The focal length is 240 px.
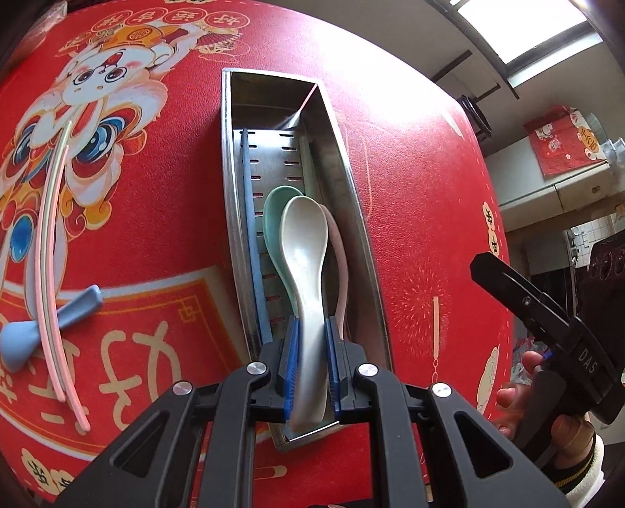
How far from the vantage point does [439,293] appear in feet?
0.831

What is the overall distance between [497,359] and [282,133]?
467mm

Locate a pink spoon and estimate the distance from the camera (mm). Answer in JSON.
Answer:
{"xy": [341, 270], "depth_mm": 172}

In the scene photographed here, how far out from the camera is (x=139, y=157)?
146mm

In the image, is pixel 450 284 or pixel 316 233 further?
pixel 450 284

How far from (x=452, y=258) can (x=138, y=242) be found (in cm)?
33.6

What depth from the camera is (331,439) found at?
16.2 cm

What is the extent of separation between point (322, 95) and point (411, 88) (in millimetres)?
314

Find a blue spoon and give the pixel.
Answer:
(21,345)

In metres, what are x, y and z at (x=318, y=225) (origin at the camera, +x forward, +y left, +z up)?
(0.146, -0.004, 0.017)

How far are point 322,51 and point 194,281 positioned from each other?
0.369 m

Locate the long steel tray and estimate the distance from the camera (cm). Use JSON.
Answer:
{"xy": [228, 195], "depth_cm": 13.3}

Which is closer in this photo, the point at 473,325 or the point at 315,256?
the point at 315,256

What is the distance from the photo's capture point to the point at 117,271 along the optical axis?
0.126m

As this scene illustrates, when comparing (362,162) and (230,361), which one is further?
(362,162)

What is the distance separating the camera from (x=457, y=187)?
0.335 m

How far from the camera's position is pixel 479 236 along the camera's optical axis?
1.099 ft

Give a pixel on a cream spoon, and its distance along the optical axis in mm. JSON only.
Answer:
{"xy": [305, 242], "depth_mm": 138}

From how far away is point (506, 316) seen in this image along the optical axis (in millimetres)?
341

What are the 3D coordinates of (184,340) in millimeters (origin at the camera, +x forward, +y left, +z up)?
(138, 85, -56)

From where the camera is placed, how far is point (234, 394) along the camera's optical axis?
6.4cm

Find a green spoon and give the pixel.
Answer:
(275, 210)
